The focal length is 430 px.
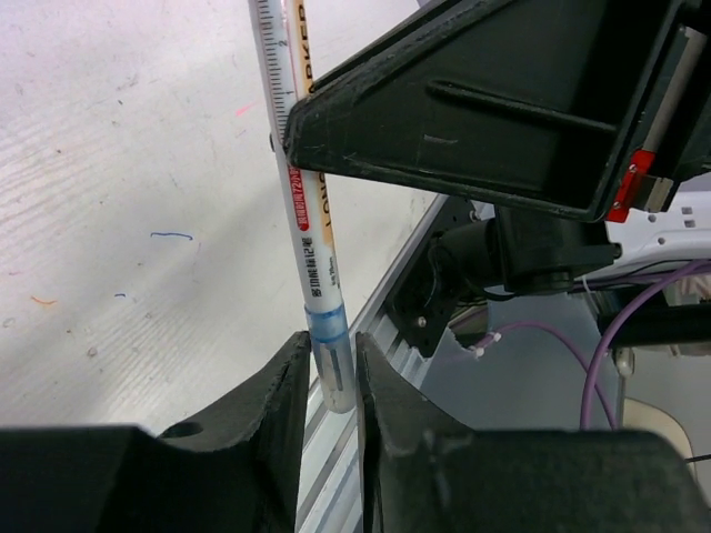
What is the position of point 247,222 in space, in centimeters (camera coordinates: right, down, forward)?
(-7.6, -3.1, 28.5)

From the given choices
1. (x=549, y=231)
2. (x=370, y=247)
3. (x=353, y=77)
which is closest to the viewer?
(x=353, y=77)

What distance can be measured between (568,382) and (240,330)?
0.530m

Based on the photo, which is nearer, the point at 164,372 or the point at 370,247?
the point at 164,372

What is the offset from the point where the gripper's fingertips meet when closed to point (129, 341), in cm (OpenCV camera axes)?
(-11.1, 1.2, 7.1)

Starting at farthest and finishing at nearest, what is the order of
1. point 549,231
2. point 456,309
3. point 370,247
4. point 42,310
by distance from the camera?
point 456,309
point 370,247
point 549,231
point 42,310

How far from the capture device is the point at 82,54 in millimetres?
228

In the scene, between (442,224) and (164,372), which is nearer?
(164,372)

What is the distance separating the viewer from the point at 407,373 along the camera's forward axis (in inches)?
14.45

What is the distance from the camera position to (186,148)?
0.860 ft

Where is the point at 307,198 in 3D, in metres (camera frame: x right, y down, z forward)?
(-0.014, -0.018, 0.108)

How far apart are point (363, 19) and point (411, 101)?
38.8cm

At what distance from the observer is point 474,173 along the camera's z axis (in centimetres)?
11.2

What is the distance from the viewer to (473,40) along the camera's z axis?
0.099 metres

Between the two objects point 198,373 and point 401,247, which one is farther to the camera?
point 401,247

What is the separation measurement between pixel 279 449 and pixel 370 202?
0.320 metres

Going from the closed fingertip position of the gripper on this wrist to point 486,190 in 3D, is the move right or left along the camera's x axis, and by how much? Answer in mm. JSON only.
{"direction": "right", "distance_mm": 40}

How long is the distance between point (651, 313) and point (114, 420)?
80.0 cm

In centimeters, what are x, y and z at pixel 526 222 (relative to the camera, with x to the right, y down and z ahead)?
(12.5, -3.6, 33.0)

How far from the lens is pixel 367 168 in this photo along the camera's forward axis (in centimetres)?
10.3

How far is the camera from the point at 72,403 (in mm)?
197

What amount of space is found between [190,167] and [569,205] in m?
0.222

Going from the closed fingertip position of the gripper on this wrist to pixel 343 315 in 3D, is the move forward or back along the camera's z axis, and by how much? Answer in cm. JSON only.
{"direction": "back", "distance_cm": 1.8}

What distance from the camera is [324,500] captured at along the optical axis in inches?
11.22

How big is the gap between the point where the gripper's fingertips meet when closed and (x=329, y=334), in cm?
2.1

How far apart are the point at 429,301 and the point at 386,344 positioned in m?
0.062

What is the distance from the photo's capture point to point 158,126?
251mm
